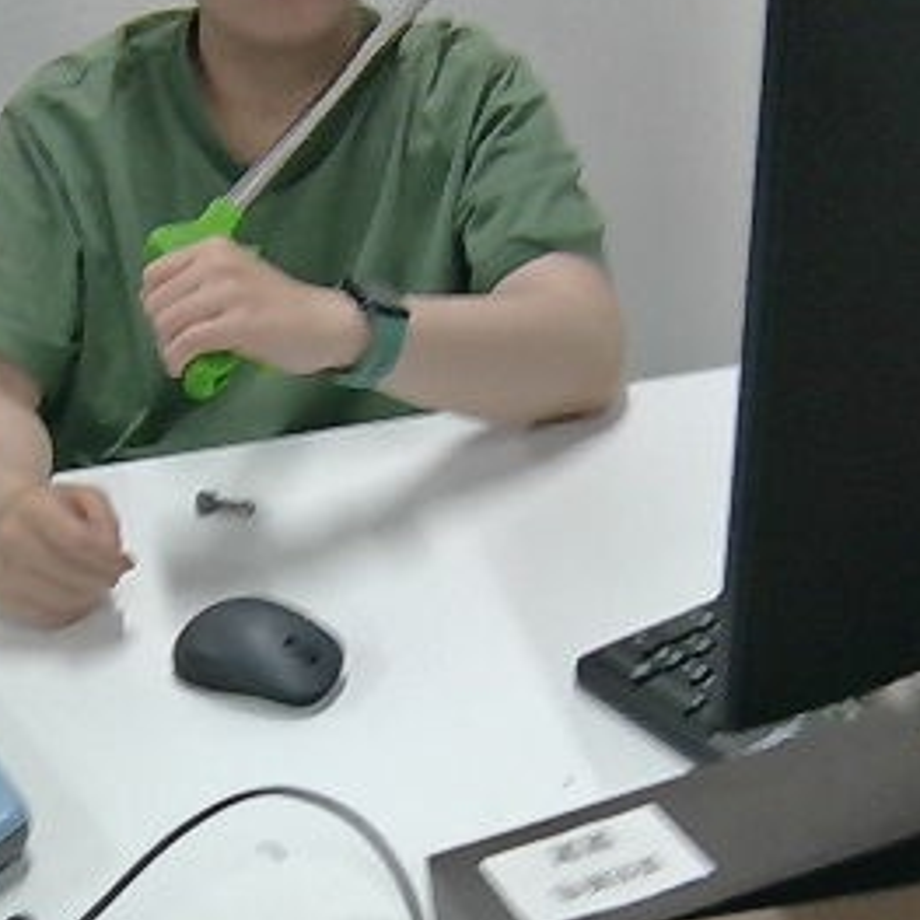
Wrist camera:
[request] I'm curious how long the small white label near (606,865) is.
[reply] 8.1 cm
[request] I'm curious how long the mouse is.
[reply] 9.6 cm
